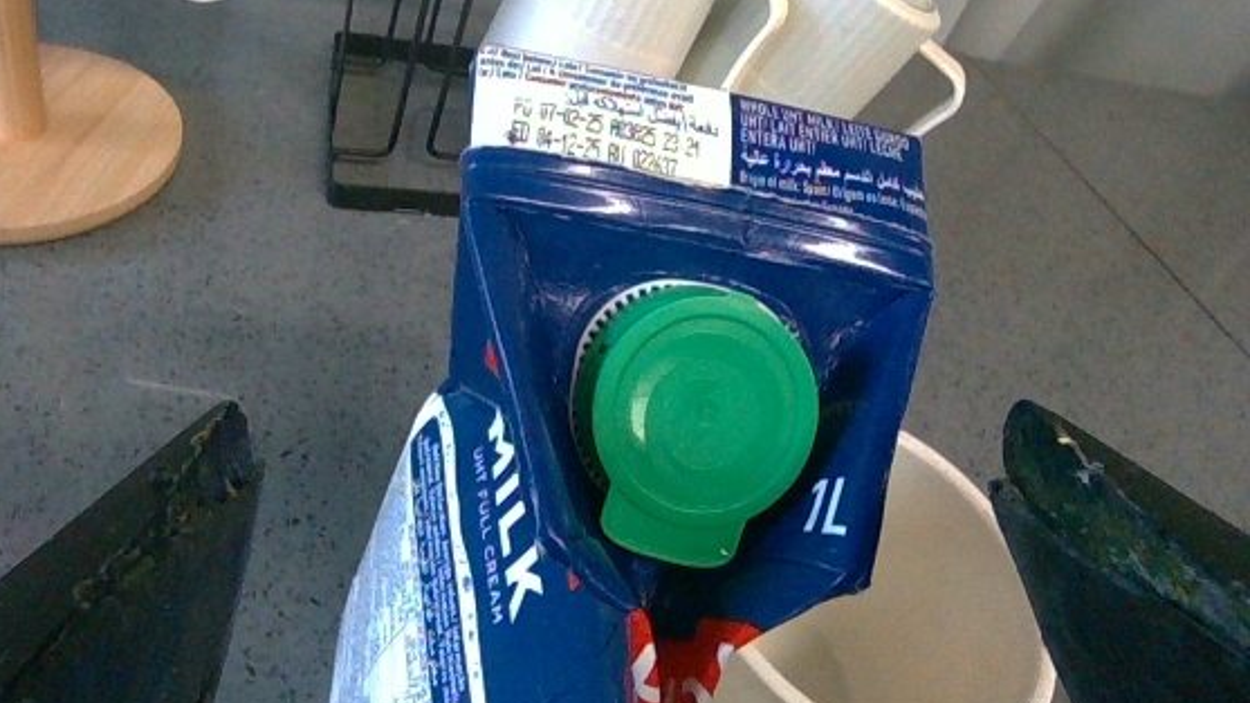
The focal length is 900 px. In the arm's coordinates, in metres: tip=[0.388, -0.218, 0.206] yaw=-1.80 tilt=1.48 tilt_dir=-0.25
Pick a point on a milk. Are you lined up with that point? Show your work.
Milk: at (690, 259)
Going straight down, the gripper lands at: (602, 430)
Gap right in the picture ≈ 0.009 m
Gap up in the picture ≈ 0.020 m
Picture right, in the arm's axes = (cos(yaw), sin(yaw)) = (cos(-1.80), sin(-1.80)) = (-0.227, -0.974)
Picture up, in the arm's axes = (-sin(yaw), cos(yaw)) = (0.974, -0.227)
Move = gap right · picture right + gap up · picture up = 0.009 · (-0.227, -0.974) + 0.020 · (0.974, -0.227) = (0.017, -0.013) m
New position = tip + move = (0.388, -0.218) + (0.017, -0.013) = (0.405, -0.231) m
Distance to move = √(0.017² + (-0.013)²) = 0.021 m
Lined up (within 0.02 m)? 0.021 ≥ 0.02, so no
